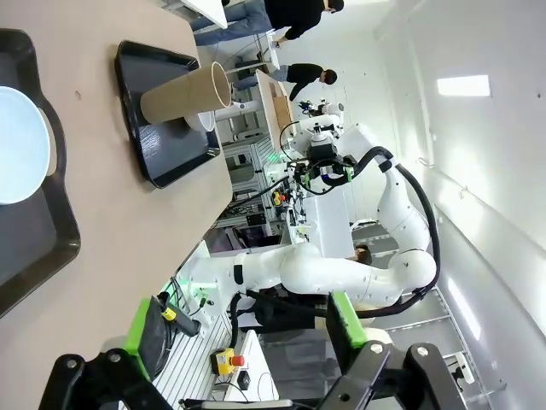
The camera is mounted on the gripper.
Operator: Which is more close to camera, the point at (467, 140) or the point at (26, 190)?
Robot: point at (26, 190)
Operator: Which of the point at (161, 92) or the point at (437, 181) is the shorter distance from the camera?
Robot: point at (161, 92)
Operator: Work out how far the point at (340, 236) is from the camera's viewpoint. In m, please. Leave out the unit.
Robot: 2.52
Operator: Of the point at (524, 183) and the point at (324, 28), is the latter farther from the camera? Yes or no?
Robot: Yes.
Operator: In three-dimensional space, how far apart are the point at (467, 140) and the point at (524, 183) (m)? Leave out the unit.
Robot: 0.96
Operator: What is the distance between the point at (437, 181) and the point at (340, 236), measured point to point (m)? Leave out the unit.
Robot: 1.98
